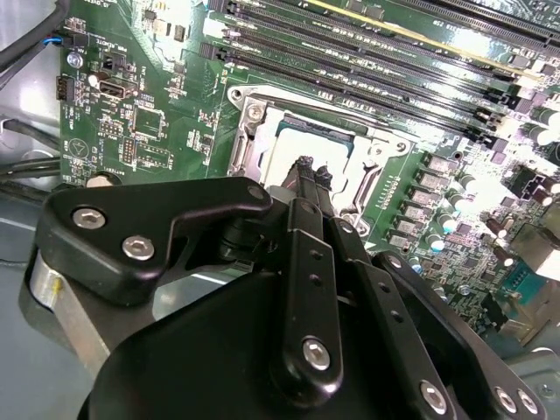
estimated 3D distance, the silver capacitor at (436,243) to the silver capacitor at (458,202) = 0.029 metres.
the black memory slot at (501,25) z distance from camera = 0.154 metres.
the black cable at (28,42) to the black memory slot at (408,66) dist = 0.175 metres.
